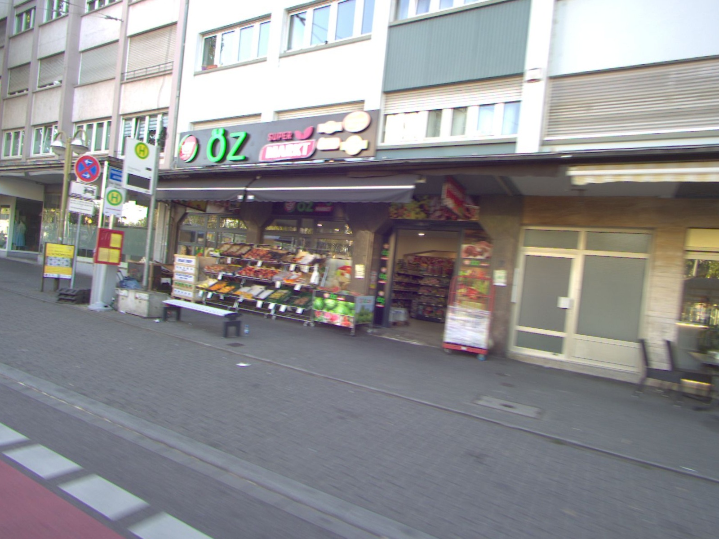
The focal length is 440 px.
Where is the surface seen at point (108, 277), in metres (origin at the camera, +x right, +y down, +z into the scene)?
(-5.73, 0.17, 9.91)

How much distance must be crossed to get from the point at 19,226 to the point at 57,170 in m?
9.53

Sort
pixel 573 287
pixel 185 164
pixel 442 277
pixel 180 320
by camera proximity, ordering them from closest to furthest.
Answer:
1. pixel 573 287
2. pixel 180 320
3. pixel 185 164
4. pixel 442 277

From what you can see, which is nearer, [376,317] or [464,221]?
[464,221]

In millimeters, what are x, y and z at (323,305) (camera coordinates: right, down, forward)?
(-848, 799, 10187)

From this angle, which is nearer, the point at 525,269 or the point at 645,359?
the point at 645,359

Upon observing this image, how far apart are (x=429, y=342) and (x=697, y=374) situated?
462 centimetres

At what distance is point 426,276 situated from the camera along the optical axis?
48.8 feet

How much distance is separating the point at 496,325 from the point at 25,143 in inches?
829

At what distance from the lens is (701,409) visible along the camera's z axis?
6492mm

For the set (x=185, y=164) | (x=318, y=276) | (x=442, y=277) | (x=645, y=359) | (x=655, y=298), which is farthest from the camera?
(x=442, y=277)

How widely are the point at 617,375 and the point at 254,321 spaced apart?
7515 mm

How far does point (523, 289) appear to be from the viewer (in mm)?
9213

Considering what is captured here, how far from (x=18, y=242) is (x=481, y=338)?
2238 cm

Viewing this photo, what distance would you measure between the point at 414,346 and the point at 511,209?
3333 millimetres

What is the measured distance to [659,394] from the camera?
7.38 metres

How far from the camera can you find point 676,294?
7839 millimetres

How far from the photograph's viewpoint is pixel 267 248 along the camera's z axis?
12755mm

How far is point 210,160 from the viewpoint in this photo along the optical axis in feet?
35.7

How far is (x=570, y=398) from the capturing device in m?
6.47

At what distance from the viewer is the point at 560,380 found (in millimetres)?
7499

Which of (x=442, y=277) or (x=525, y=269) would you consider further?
(x=442, y=277)

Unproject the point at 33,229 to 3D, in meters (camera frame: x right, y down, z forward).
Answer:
(-18.59, -2.21, 24.65)
